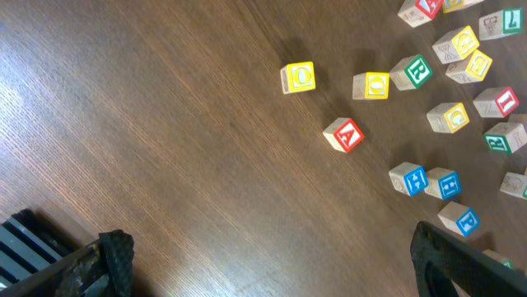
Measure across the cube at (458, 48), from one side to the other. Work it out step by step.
True span: about 3.8 cm
Edges: (448, 32), (464, 58)
Span in the image = sqrt((464 - 448)^2 + (58 - 32)^2) = 31 px
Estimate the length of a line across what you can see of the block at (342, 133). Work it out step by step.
True span: about 3.7 cm
Edges: (333, 123), (354, 146)
Span in the image = sqrt((354 - 333)^2 + (146 - 123)^2) = 31 px
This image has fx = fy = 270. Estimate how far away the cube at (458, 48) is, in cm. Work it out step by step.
Distance = focal length * true span / span in the image = 270 * 3.8 / 31 = 33.1 cm
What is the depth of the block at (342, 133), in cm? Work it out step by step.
Distance = focal length * true span / span in the image = 270 * 3.7 / 31 = 32.2 cm
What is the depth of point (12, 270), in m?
0.28
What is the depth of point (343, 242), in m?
0.37
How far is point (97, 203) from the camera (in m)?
0.30
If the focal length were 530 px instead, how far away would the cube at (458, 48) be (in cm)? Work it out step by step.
Distance = focal length * true span / span in the image = 530 * 3.8 / 31 = 65.0 cm
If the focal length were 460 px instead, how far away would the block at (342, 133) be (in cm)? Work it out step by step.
Distance = focal length * true span / span in the image = 460 * 3.7 / 31 = 54.9 cm
